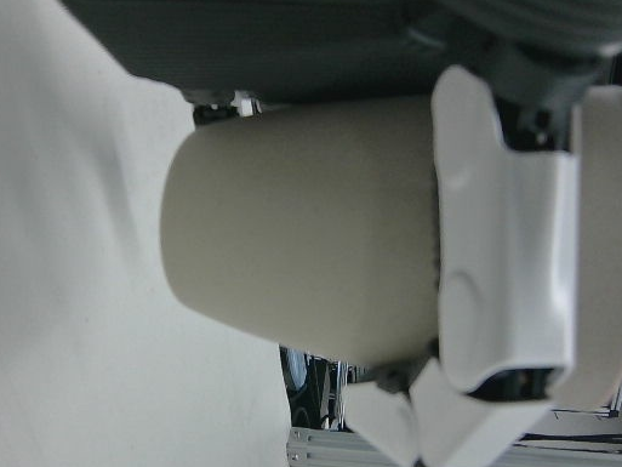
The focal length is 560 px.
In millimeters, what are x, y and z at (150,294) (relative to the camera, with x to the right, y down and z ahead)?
(-94, 36, 326)

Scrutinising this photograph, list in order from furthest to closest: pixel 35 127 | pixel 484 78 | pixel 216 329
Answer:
pixel 216 329 → pixel 35 127 → pixel 484 78

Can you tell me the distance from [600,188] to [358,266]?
4.2 cm

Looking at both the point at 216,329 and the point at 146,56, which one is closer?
the point at 146,56

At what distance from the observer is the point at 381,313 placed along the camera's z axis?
10.6cm

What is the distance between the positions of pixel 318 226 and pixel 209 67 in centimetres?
3.5

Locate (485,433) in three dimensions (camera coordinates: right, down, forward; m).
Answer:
(0.027, 0.031, 0.089)

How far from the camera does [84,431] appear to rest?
0.257m

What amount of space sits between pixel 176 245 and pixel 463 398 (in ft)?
0.235

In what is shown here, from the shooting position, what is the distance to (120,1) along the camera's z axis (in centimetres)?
7.9

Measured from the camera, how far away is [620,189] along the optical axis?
94mm

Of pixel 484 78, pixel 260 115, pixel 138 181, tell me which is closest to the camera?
pixel 484 78

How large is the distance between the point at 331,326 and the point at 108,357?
0.203 m

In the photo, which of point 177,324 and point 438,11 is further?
point 177,324

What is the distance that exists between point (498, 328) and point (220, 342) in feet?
1.264

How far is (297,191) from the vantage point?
0.110 m

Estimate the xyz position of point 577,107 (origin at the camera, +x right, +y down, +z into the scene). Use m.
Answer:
(0.036, -0.017, 0.078)

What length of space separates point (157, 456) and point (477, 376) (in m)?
0.299

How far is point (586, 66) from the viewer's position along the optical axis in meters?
0.069

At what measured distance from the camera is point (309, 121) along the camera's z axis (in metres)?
0.115

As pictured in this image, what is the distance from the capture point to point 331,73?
3.77 inches

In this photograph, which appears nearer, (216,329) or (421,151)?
(421,151)

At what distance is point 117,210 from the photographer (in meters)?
0.290
